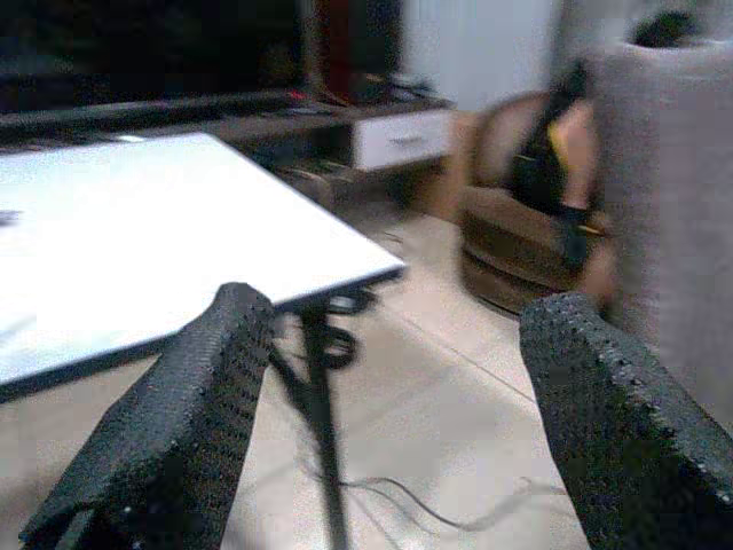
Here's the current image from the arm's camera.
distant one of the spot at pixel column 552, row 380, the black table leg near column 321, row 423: the black table leg near column 321, row 423
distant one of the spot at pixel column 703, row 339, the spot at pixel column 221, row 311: the spot at pixel column 703, row 339
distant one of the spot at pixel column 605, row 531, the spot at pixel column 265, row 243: the spot at pixel column 265, row 243
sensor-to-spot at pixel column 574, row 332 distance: 8.1 cm
